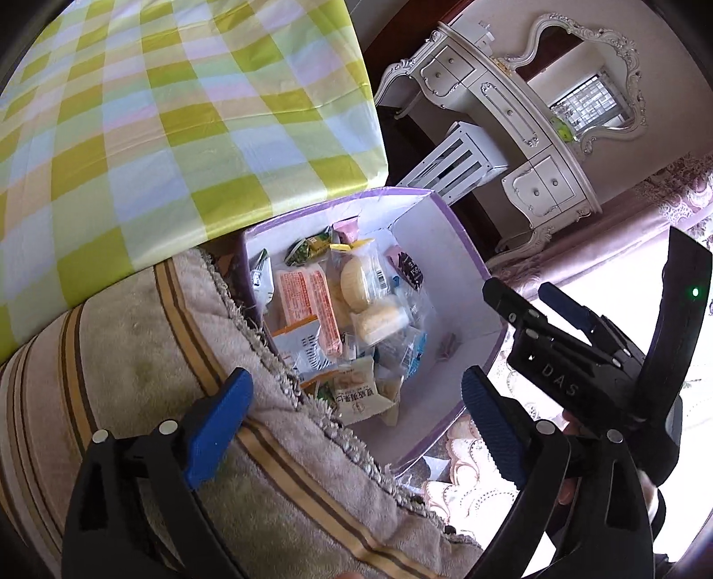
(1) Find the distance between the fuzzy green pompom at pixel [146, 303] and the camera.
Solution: fuzzy green pompom not visible
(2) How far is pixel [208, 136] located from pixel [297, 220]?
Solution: 119 millimetres
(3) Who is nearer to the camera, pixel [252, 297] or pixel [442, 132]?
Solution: pixel [252, 297]
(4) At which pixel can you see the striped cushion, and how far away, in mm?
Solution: [148, 356], 95 millimetres
